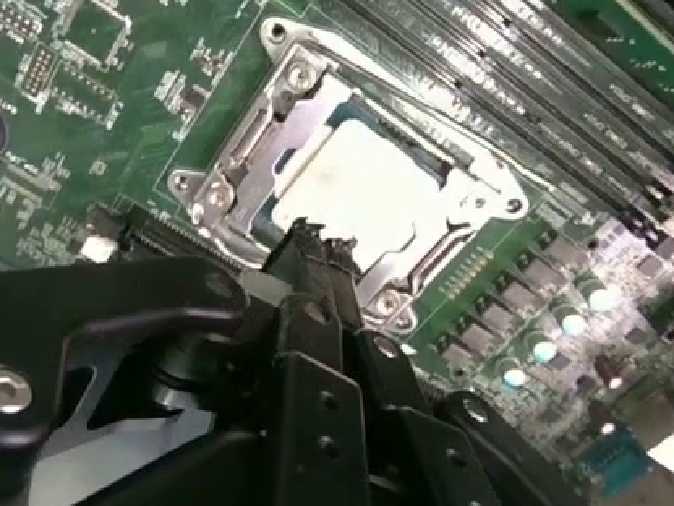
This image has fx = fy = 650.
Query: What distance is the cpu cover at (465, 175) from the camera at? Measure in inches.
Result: 8.2 inches
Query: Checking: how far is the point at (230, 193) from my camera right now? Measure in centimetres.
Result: 20.7 centimetres
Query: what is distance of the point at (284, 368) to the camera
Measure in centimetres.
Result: 9.4 centimetres
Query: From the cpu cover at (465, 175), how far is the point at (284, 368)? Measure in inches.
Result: 5.1 inches
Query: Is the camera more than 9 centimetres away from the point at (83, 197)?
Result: yes
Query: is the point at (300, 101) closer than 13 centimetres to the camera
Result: no
